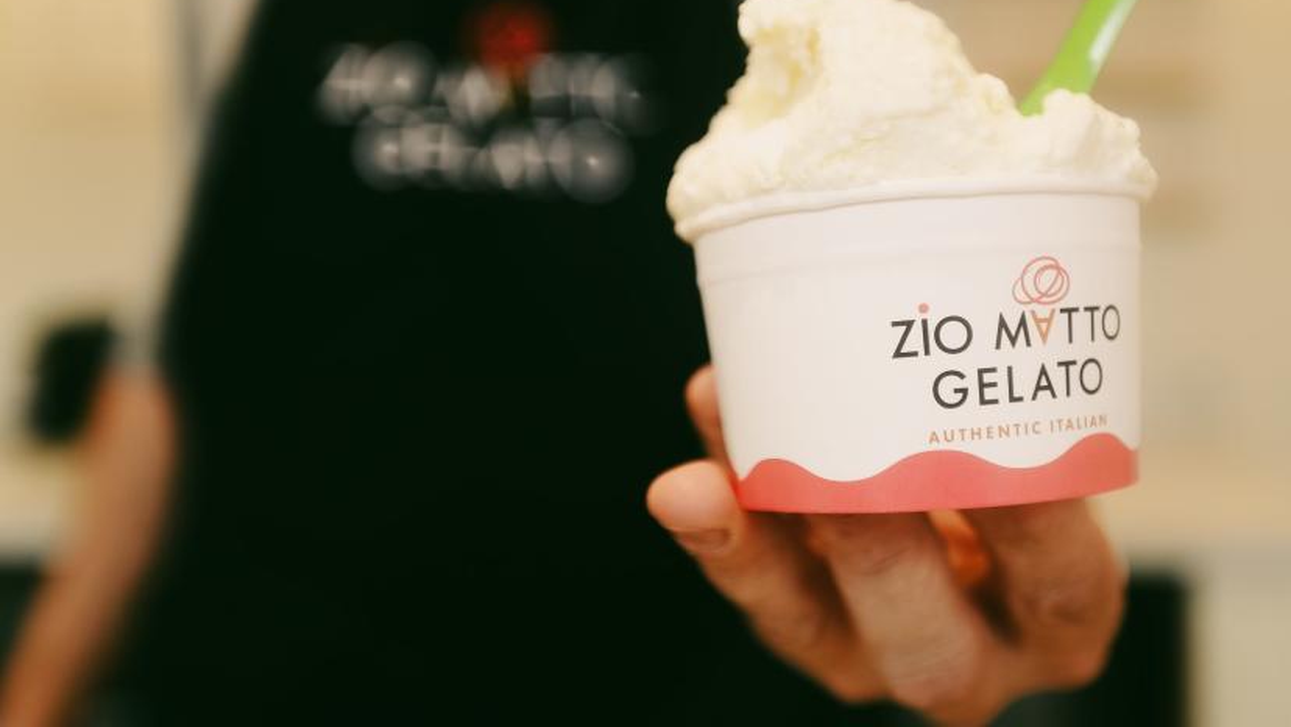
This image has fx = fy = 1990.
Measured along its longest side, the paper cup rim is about 93 mm.
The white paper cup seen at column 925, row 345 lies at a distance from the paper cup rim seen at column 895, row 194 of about 30 mm.
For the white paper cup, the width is 83 mm.
